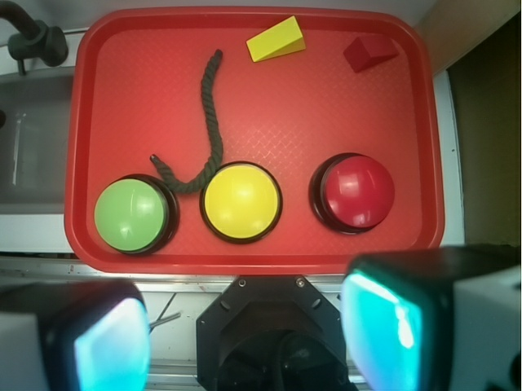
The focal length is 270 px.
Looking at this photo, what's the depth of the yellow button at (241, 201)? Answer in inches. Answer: 9.9
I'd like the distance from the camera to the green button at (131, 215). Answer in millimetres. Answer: 242
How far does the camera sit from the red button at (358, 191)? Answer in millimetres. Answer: 253
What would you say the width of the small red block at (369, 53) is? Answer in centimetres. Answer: 3.4
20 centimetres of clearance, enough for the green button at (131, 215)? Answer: Yes.
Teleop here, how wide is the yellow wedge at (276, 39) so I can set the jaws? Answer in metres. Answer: 0.032
